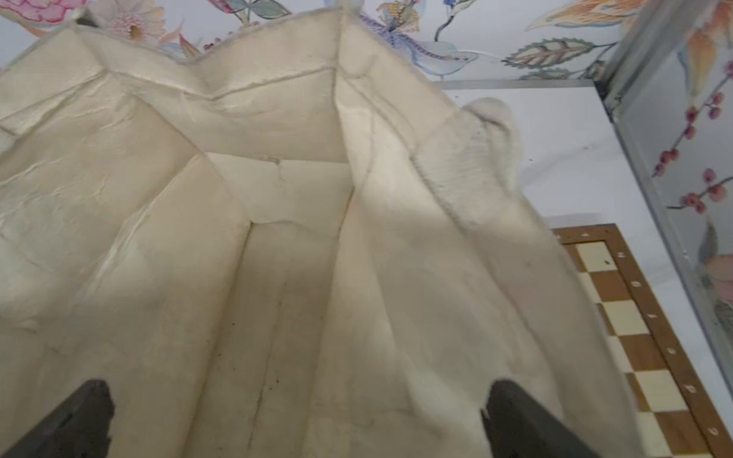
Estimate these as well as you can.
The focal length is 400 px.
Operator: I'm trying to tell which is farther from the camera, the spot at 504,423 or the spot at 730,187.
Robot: The spot at 730,187
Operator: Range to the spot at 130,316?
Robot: 304 millimeters
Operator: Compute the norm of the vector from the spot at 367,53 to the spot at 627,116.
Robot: 540 millimeters
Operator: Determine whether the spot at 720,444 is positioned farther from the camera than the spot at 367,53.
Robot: Yes
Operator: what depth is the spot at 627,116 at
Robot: 582 millimeters
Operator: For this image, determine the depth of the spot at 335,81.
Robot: 187 millimeters
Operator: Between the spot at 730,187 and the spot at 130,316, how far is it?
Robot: 565 millimeters
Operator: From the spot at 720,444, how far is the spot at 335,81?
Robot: 371 millimeters
